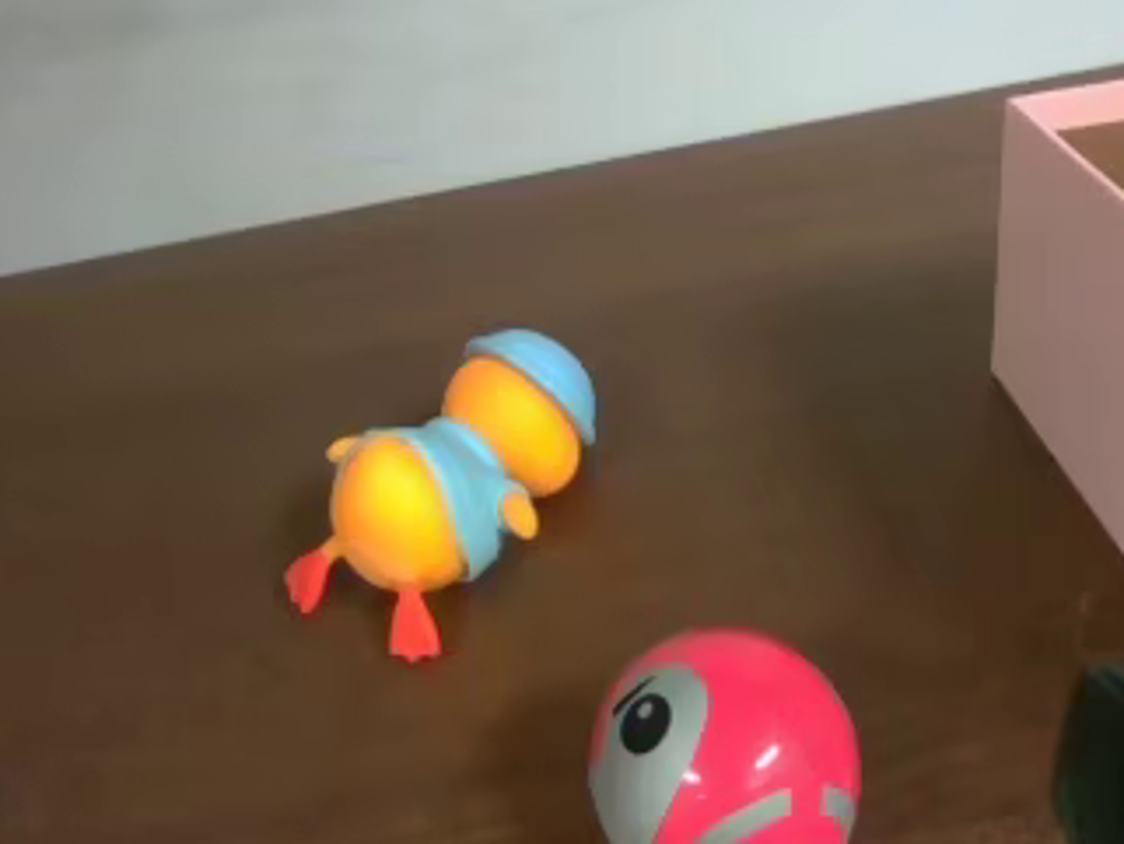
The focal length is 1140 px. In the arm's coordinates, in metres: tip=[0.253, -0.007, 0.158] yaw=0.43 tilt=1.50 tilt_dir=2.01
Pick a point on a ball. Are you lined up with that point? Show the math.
Ball: pixel (723, 758)
Going straight down, the gripper lands: below the image
Error right in the image: about 0.020 m
Error up in the image: about 0.087 m
Image right, in the arm's axes = (cos(yaw), sin(yaw)) = (cos(0.43), sin(0.43)) = (0.909, 0.417)
Image up, in the arm's axes = (-sin(yaw), cos(yaw)) = (-0.417, 0.909)
Move = error right * image right + error up * image up = 0.020 * (0.909, 0.417) + 0.087 * (-0.417, 0.909) = (-0.018, 0.087) m
Target = tip + move = (0.253, -0.007) + (-0.018, 0.087) = (0.235, 0.080) m
Length of the move = sqrt((-0.018)^2 + 0.087^2) = 0.089 m
Lined up (within 0.02 m)? 0.089 >= 0.02, so no
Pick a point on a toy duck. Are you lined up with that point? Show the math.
Toy duck: pixel (519, 393)
Going straight down, the gripper lands: below the image
Error right in the image: about -0.025 m
Error up in the image: about 0.246 m
Image right, in the arm's axes = (cos(yaw), sin(yaw)) = (cos(0.43), sin(0.43)) = (0.909, 0.417)
Image up, in the arm's axes = (-sin(yaw), cos(yaw)) = (-0.417, 0.909)
Move = error right * image right + error up * image up = -0.025 * (0.909, 0.417) + 0.246 * (-0.417, 0.909) = (-0.125, 0.213) m
Target = tip + move = (0.253, -0.007) + (-0.125, 0.213) = (0.128, 0.206) m
Length of the move = sqrt((-0.125)^2 + 0.213^2) = 0.247 m
Lined up (within 0.02 m)? 0.247 >= 0.02, so no
